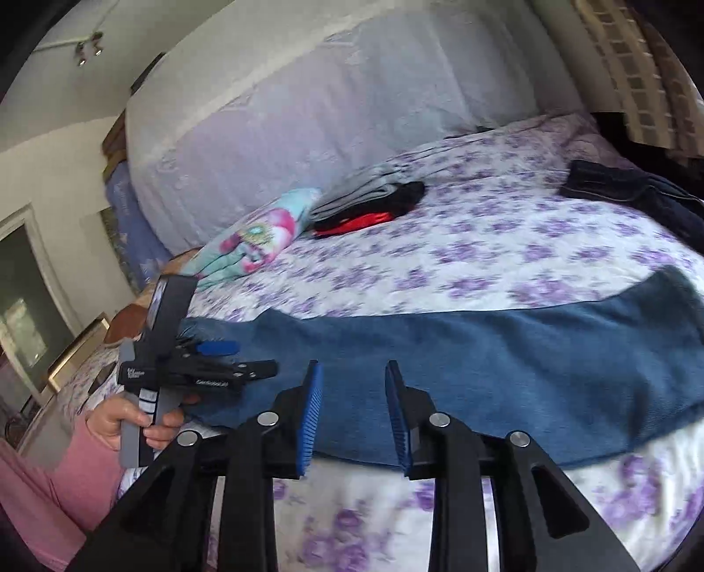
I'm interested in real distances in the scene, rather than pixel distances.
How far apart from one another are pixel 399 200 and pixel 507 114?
508 millimetres

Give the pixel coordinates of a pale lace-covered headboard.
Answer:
[334,101]

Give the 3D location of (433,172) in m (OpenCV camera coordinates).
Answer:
(0.221, -0.353, 0.667)

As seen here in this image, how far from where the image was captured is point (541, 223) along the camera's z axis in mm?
316

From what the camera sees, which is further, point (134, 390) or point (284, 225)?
point (284, 225)

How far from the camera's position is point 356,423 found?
6.45 inches

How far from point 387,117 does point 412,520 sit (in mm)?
921

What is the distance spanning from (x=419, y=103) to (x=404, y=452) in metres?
0.884

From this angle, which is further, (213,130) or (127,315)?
(213,130)

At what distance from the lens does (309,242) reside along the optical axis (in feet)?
2.306

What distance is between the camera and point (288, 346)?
280 mm

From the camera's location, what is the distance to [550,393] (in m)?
0.121

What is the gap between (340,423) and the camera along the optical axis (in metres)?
0.168

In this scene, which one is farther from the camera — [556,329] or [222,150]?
[222,150]

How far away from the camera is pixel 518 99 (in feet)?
1.799

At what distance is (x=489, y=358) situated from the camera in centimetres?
16.6

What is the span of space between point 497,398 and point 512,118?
0.876m

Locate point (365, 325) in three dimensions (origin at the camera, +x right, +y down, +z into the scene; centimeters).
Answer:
(1.2, 2.3, 25.3)
